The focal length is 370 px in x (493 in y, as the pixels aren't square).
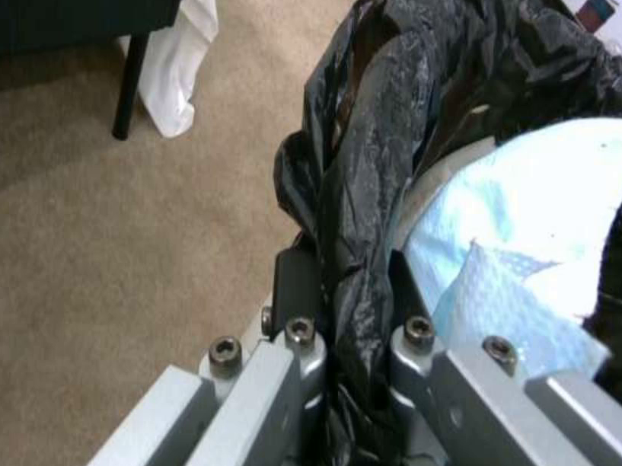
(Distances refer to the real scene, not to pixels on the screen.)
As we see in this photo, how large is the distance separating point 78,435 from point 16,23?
36.0cm

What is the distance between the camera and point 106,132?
0.639 metres

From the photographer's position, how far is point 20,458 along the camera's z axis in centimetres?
39.9

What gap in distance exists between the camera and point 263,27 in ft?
3.565

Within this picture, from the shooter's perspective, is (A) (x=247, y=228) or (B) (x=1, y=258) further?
(A) (x=247, y=228)

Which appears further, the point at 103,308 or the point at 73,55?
the point at 73,55

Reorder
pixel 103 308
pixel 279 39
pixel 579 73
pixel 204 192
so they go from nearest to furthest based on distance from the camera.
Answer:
pixel 579 73 → pixel 103 308 → pixel 204 192 → pixel 279 39

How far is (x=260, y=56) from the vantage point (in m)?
1.015

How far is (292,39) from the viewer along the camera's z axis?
1150 millimetres

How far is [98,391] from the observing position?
1.532 feet

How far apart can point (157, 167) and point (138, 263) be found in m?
0.159

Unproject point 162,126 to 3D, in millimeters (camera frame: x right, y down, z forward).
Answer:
(-281, -151, 695)

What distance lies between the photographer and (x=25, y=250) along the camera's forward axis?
48.9 cm

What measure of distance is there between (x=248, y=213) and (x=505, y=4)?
0.635 m

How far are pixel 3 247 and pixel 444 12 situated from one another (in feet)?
1.898

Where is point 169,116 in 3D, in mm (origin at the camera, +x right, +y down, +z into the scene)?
(-267, -164, 693)

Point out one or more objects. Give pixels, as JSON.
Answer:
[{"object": "liner", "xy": [385, 122]}, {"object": "mask", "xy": [522, 259]}]

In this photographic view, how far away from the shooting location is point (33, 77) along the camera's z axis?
0.605m
